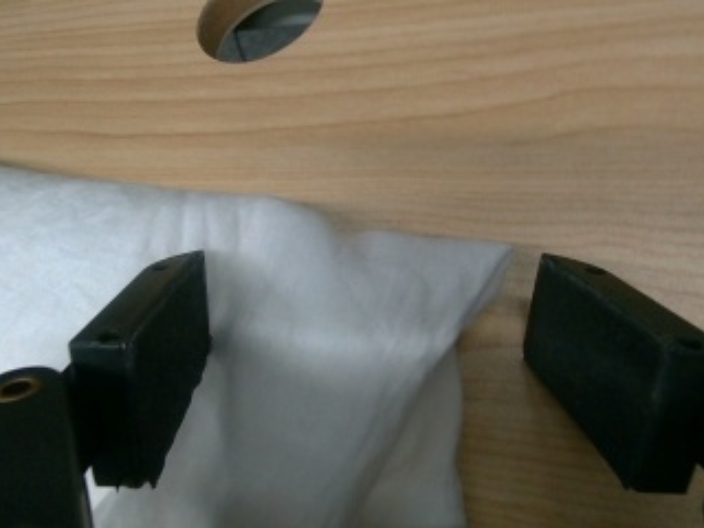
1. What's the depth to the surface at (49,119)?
17.7 cm
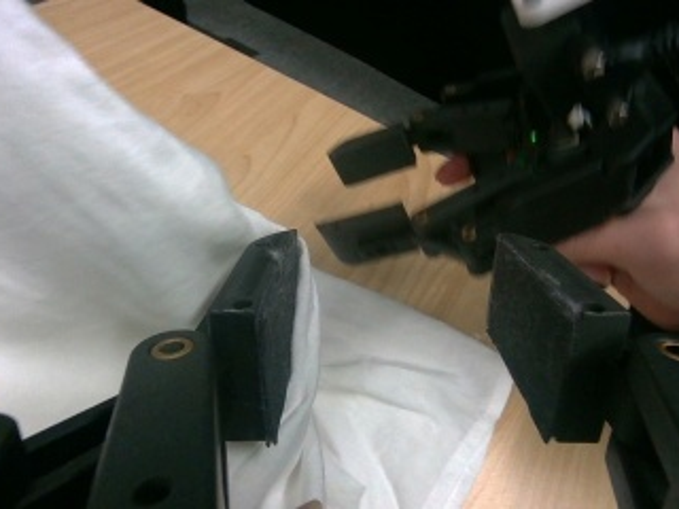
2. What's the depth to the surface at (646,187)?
15.4 cm
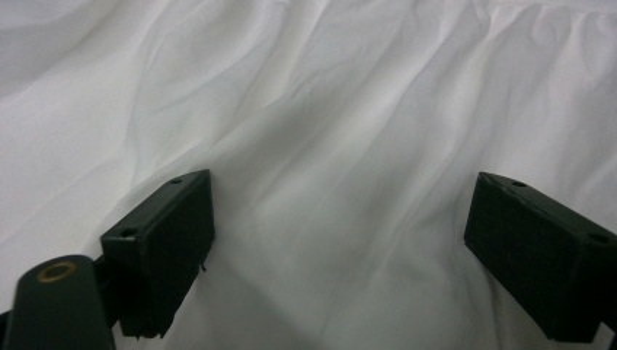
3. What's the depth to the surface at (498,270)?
7.8 cm
